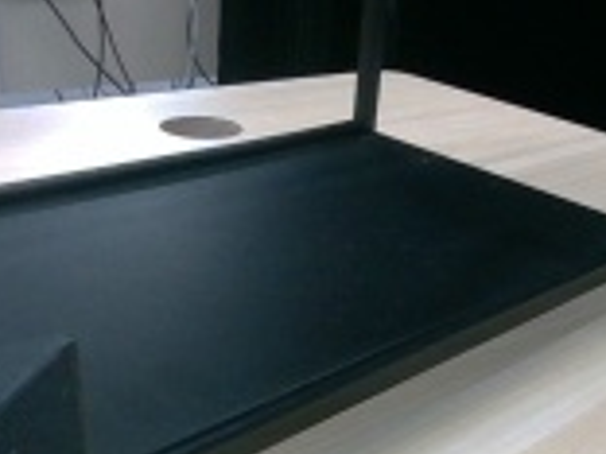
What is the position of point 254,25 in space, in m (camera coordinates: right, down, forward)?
(-0.083, -0.369, 1.619)

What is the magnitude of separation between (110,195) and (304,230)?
0.088m

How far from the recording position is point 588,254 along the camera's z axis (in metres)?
0.368

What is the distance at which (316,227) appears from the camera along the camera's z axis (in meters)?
0.374

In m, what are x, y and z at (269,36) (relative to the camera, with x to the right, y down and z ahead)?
(-0.054, -0.348, 1.614)

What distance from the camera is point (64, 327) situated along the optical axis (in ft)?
0.932

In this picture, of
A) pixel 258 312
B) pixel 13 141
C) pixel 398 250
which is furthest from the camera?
pixel 13 141

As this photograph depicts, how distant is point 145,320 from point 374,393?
82 millimetres

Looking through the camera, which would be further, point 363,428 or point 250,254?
point 250,254

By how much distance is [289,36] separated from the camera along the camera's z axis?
1600 millimetres

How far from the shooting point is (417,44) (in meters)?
1.426

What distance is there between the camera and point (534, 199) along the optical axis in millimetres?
429

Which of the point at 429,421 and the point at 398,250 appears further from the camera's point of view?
the point at 398,250

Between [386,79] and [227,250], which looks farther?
[386,79]

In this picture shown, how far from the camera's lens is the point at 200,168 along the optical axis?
0.427 metres

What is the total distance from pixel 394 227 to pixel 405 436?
147 mm

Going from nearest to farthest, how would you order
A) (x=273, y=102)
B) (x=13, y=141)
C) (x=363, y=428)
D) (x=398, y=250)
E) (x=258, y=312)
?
(x=363, y=428)
(x=258, y=312)
(x=398, y=250)
(x=13, y=141)
(x=273, y=102)

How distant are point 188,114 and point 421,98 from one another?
0.620 ft

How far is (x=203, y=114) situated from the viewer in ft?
1.853

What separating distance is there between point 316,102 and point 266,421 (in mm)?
414

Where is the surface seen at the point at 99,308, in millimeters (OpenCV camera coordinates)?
(-68, 28, 298)

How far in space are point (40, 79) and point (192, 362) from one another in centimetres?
158.3

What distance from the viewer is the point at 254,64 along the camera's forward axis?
1.644 metres
